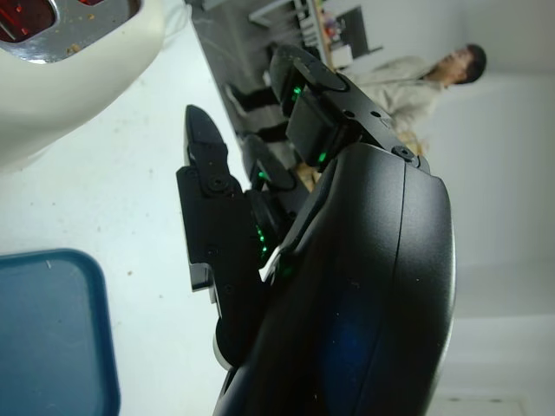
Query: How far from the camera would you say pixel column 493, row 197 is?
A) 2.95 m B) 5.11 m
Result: A)
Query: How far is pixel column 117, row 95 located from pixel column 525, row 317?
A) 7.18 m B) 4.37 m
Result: B)
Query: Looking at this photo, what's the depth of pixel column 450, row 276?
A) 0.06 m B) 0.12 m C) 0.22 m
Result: A)
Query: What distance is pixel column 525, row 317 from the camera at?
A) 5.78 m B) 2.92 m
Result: B)
